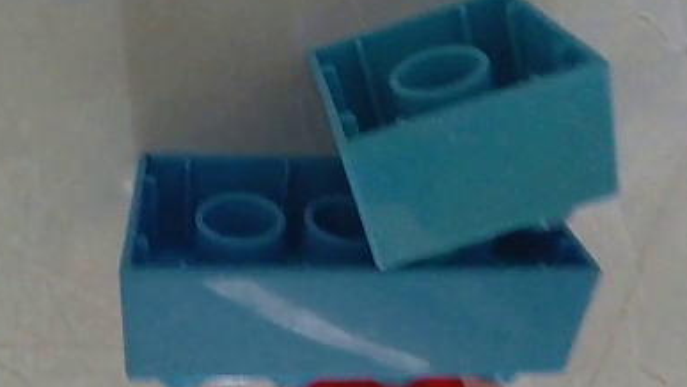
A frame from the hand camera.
### To line the smaller blue brick located at (465,121) up vertically with the long blue brick located at (359,290) in the picture, must the smaller blue brick located at (465,121) slide to the right?
No.

### Suppose the smaller blue brick located at (465,121) is pushed on its right side, camera view. Does it slide toward the long blue brick located at (359,290)?
Yes.

